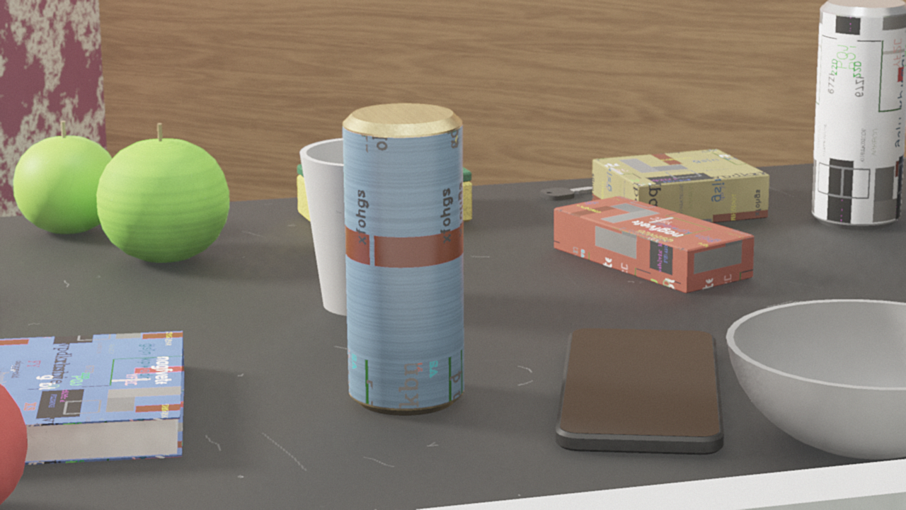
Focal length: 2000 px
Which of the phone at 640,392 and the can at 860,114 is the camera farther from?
the can
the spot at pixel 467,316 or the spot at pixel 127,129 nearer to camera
the spot at pixel 467,316
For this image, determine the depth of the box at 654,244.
43 in
